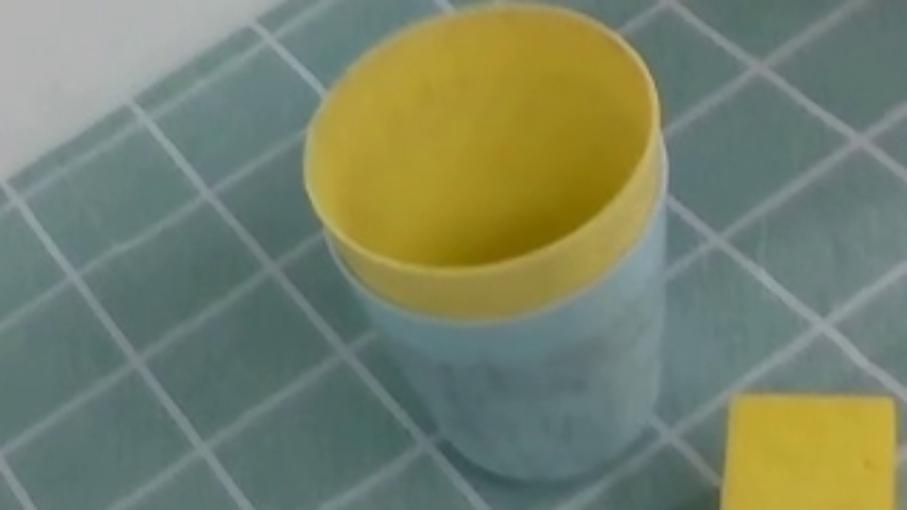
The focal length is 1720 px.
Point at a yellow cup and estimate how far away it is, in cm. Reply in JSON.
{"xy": [486, 154], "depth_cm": 40.9}
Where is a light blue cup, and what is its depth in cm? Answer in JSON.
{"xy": [542, 395], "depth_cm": 38.9}
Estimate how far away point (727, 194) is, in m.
0.472
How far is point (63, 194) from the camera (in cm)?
54.3
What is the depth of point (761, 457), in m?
0.379
